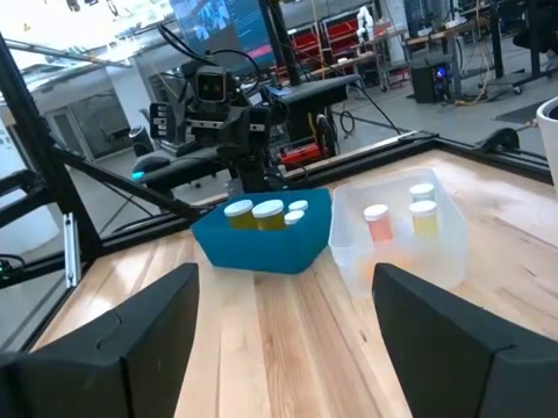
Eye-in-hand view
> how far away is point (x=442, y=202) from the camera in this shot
43.4 cm
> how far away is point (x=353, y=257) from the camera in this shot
37.7 cm
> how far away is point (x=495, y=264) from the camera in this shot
39.4 cm
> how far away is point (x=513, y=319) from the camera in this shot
31.8 cm
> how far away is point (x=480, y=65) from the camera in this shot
444.8 cm
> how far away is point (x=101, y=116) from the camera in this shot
433.7 cm
